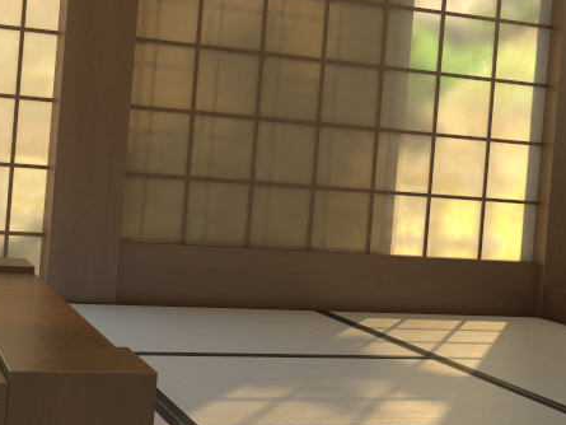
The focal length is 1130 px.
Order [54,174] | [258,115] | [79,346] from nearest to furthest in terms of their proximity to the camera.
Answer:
[79,346] < [54,174] < [258,115]

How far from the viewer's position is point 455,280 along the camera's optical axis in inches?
182

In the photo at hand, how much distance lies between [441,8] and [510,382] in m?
1.97

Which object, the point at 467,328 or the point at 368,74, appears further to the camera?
the point at 368,74

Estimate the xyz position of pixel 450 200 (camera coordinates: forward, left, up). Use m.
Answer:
(4.65, -0.69, 0.05)

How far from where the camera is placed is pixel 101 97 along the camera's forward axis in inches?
159

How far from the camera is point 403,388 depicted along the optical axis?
2.90 metres

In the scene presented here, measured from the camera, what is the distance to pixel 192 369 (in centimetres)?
294

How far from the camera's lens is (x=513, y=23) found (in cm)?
468

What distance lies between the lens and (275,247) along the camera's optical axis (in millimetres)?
4404

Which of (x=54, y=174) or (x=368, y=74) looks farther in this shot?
(x=368, y=74)

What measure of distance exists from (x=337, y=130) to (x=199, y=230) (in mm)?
685

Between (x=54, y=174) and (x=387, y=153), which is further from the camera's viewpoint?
(x=387, y=153)

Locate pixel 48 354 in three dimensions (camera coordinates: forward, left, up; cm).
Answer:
(107, 22, -13)

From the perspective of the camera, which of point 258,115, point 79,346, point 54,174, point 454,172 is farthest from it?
point 454,172

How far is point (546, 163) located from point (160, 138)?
1648 millimetres

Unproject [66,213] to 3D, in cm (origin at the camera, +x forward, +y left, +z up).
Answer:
(404, 77, 0)

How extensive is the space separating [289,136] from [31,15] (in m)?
1.07

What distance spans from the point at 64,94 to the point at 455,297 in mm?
1782

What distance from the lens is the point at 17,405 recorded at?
0.98 meters

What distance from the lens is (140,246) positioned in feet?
13.7

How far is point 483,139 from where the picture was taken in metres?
4.67

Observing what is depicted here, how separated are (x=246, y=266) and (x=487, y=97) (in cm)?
126
